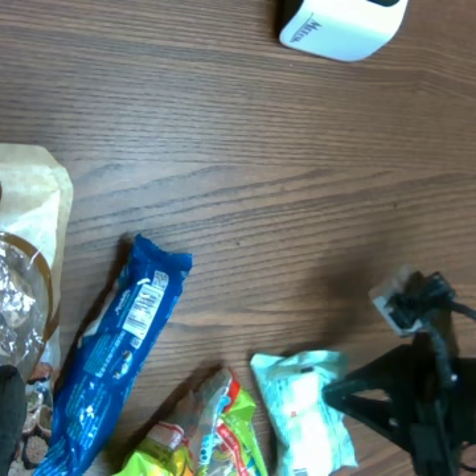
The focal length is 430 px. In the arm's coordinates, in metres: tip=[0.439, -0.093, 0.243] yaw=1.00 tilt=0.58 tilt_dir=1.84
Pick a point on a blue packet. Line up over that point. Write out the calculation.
Blue packet: at (115, 344)
Spot straight below the gripper: (110, 271)
Offset right in the picture ≈ 0.000 m
Offset up in the picture ≈ -0.046 m
Picture right, in the arm's axes = (cos(yaw), sin(yaw)) = (cos(1.00), sin(1.00)) = (0.540, 0.841)
Picture up, in the arm's axes = (-sin(yaw), cos(yaw)) = (-0.841, 0.540)
Move = offset right × picture right + offset up × picture up = 0.000 × (0.540, 0.841) + (-0.046) × (-0.841, 0.540) = (0.039, -0.025) m
Target = tip + move = (0.439, -0.093) + (0.039, -0.025) = (0.478, -0.118) m
Length of the move = √(0.039² + (-0.025)²) = 0.046 m
Lined up before moving (within 0.02 m)? 0.046 ≥ 0.02, so no
